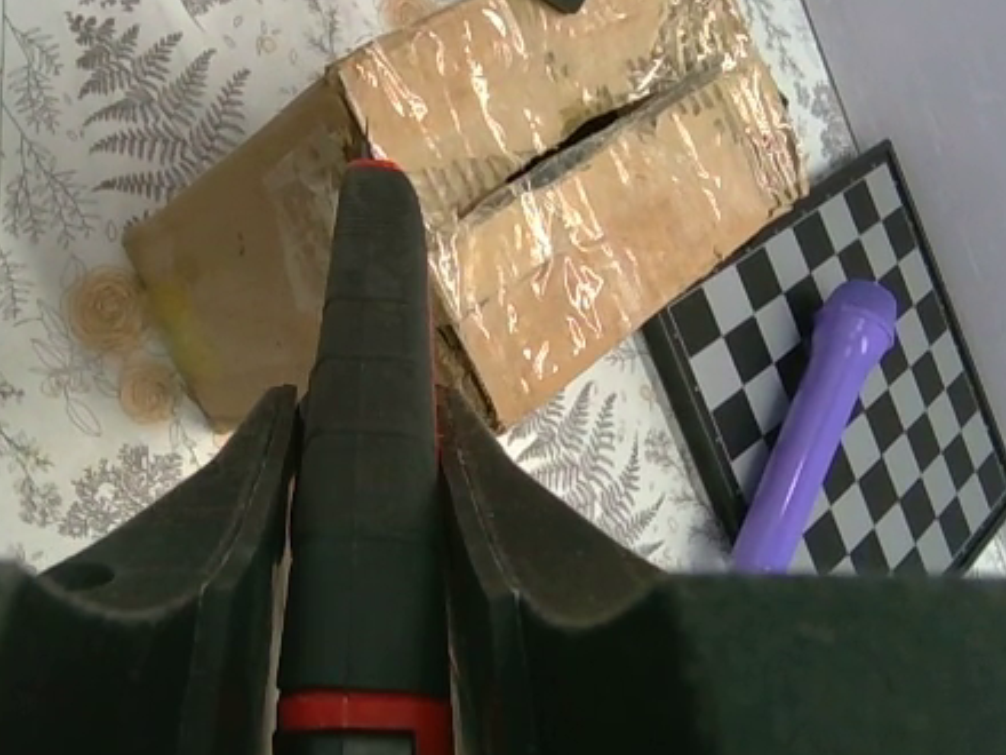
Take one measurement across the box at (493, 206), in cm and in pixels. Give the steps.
True size ≈ 26.3 cm
Opposite edges: (179, 364), (766, 71)
Size in pixels = √((766 − 179)² + (364 − 71)²) = 656 px
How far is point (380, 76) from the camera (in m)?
0.233
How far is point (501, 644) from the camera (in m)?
0.065
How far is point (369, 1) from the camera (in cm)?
49.4
